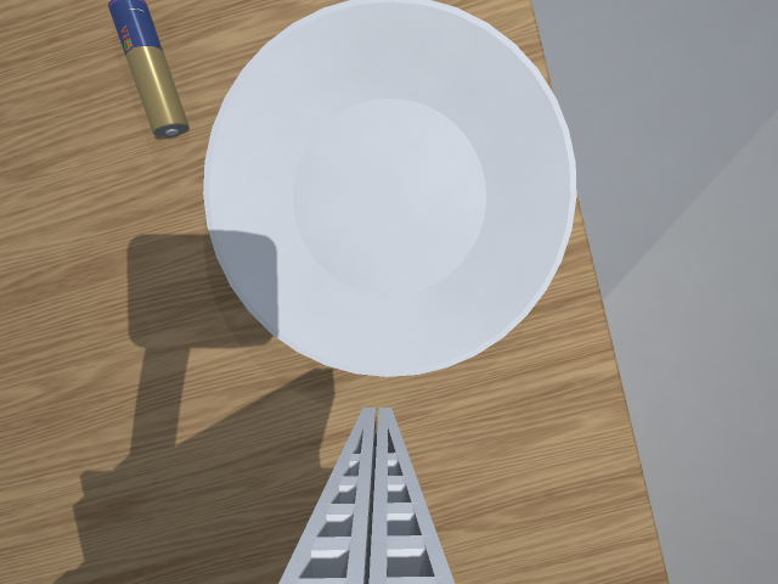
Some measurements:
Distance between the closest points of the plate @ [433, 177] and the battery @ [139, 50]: 0.9 inches
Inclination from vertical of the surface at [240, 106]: 58 deg
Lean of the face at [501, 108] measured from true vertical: 58 deg
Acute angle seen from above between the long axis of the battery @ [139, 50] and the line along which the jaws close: 74 deg
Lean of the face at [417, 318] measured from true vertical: 63 deg
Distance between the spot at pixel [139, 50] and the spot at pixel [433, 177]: 6.3 inches
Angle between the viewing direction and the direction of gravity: 7 deg
